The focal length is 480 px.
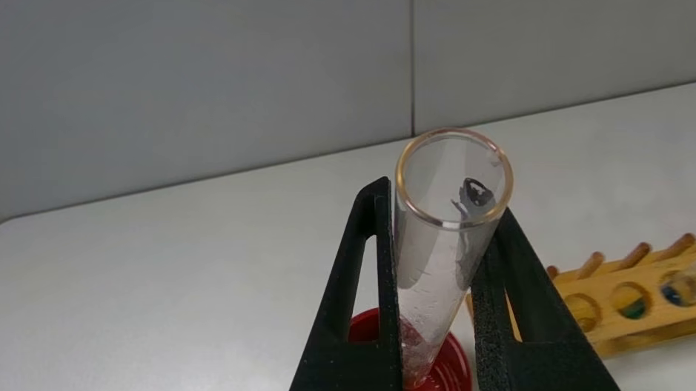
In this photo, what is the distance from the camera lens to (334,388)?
0.243ft

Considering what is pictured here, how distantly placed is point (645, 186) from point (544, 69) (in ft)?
0.420

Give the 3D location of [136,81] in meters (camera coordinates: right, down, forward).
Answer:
(-0.139, -0.075, 0.330)

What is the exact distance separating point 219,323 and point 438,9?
27.5 cm

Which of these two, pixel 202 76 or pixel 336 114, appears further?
pixel 336 114

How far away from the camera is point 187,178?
43.3 cm

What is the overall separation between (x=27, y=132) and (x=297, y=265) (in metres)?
0.214

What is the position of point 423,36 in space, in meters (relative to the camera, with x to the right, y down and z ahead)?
(0.053, -0.110, 0.332)

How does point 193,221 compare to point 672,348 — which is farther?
point 193,221

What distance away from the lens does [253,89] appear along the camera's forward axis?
1.155 feet

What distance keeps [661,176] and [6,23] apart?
46.6 centimetres

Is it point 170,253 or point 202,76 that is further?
point 170,253

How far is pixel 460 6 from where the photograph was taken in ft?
1.032

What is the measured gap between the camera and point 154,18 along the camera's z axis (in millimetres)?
293

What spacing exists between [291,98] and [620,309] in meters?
0.261

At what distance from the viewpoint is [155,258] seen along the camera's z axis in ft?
1.322

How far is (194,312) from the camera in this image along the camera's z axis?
37.5 centimetres

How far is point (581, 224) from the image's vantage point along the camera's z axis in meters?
0.365

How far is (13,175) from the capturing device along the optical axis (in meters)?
0.396

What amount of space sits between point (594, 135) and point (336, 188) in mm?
230

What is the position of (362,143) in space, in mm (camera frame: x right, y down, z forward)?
(13, -46, 425)
